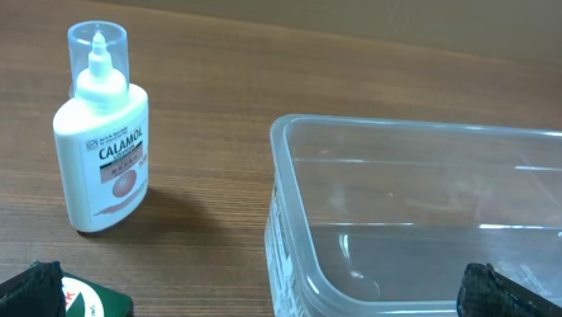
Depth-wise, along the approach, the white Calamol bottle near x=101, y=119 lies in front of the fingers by 14 cm.
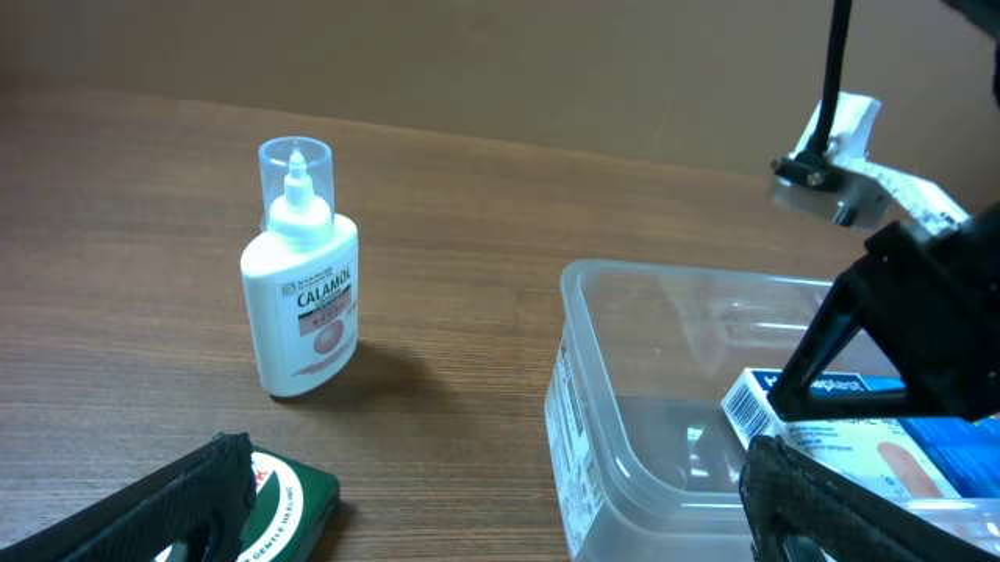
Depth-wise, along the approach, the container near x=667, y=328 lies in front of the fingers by 17 cm.
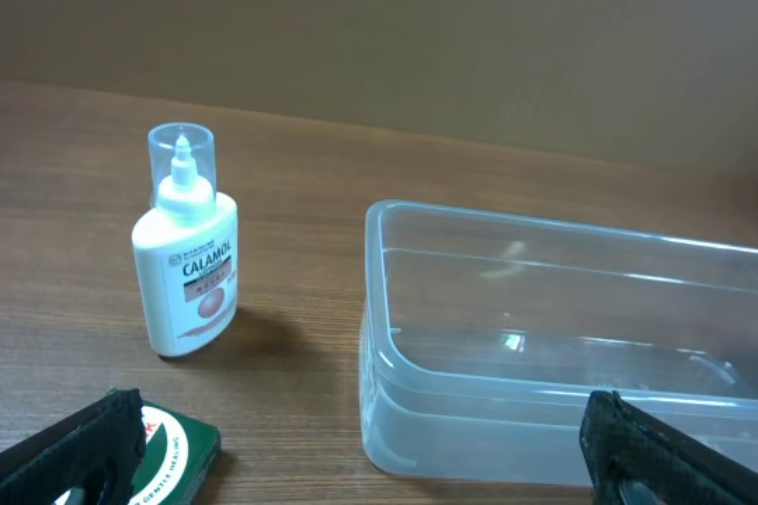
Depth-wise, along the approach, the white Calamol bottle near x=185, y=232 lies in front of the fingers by 14 cm.
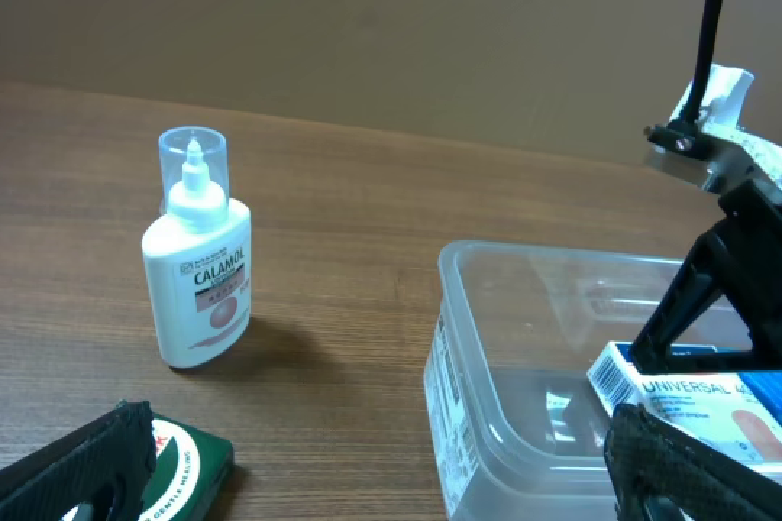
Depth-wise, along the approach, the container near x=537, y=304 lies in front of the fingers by 17 cm.
